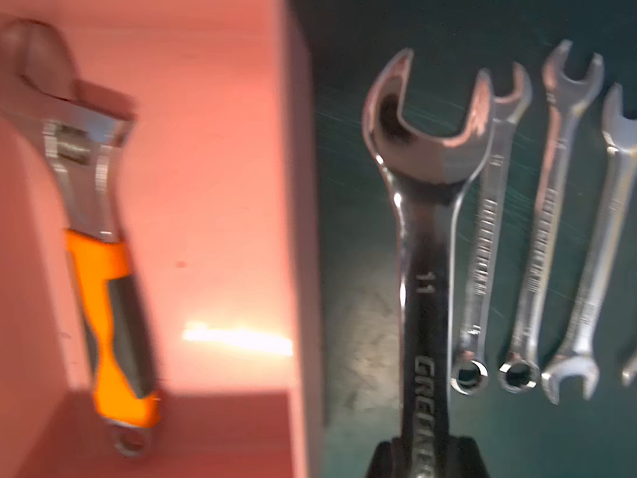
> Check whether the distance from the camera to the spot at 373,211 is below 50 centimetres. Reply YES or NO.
YES
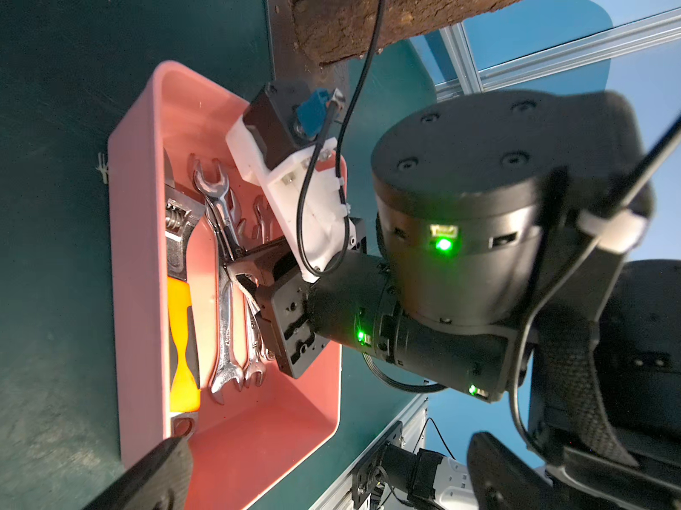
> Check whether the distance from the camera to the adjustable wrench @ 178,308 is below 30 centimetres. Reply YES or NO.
YES
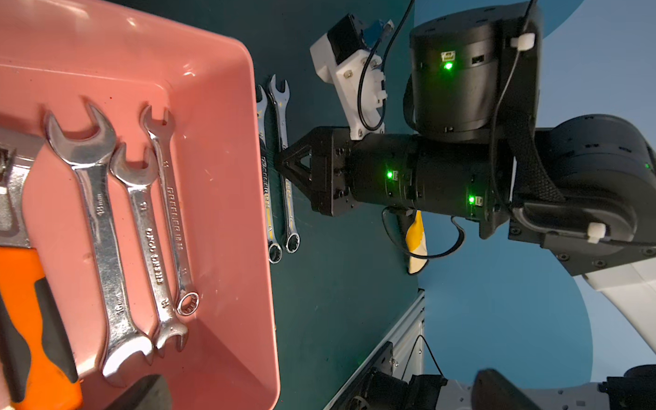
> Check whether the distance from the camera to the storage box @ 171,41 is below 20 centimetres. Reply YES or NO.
YES
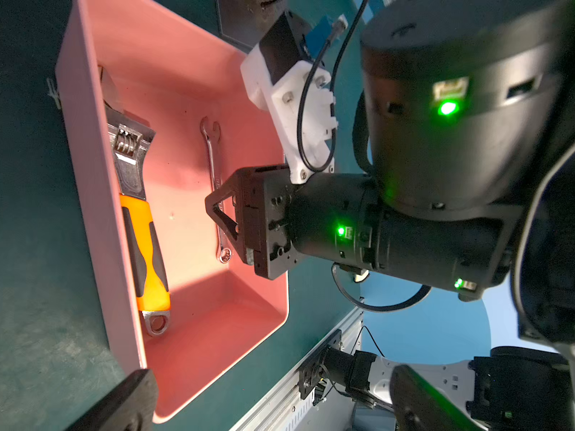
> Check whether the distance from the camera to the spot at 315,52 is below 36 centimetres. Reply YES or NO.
YES
